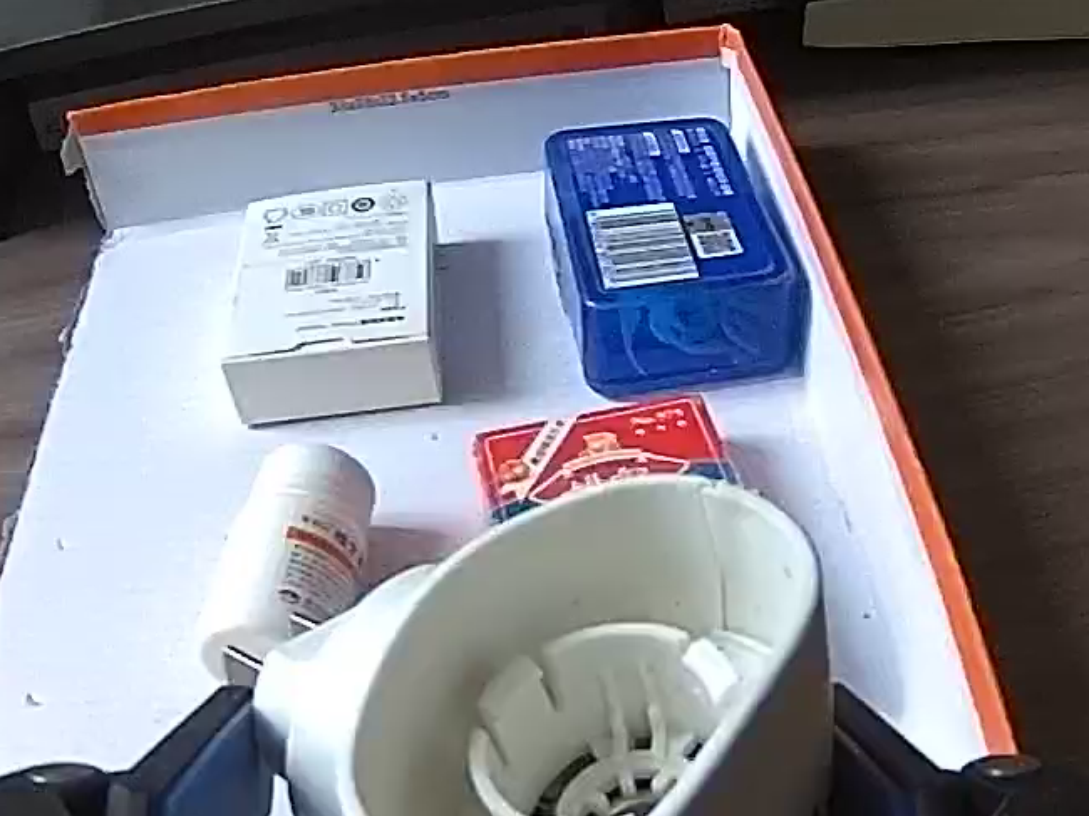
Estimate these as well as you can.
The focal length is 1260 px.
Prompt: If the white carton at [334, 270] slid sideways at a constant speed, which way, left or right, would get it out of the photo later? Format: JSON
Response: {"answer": "right"}

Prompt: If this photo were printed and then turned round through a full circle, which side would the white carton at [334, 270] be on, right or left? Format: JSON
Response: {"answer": "left"}

